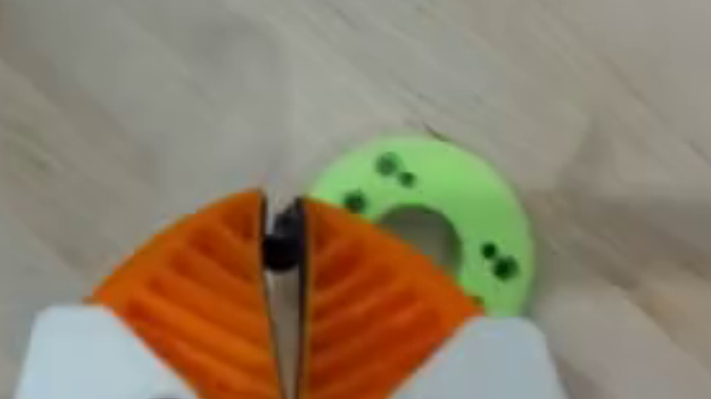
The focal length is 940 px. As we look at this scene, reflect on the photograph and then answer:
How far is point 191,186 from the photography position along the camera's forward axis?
37.4 cm

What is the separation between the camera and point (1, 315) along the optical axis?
1.217 feet

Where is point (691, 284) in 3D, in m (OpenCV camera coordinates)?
(0.130, 0.033, 0.383)

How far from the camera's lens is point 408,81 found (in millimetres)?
378

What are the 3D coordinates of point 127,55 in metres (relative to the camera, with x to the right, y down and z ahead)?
(-0.092, -0.058, 0.373)

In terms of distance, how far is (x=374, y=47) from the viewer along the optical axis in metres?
0.377

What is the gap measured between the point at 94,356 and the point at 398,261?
5.7 cm

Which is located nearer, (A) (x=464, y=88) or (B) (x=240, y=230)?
(B) (x=240, y=230)

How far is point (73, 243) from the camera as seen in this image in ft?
1.221

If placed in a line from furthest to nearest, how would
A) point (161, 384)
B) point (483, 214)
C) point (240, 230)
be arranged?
point (483, 214), point (240, 230), point (161, 384)

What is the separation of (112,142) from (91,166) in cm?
1.3

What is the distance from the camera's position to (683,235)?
0.383 meters

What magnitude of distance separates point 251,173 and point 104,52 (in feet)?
0.254

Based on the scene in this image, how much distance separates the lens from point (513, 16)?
38.0 cm

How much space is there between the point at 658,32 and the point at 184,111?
0.625 feet

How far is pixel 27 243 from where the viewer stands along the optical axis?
37.1cm

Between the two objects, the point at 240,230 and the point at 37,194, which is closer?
the point at 240,230
